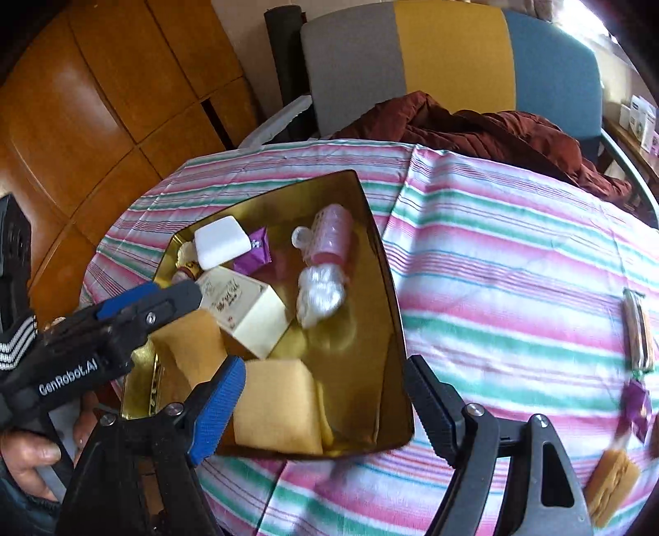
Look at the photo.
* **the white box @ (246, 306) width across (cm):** 5.1
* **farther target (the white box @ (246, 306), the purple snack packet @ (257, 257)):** purple snack packet
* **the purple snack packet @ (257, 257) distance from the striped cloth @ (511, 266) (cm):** 27.2
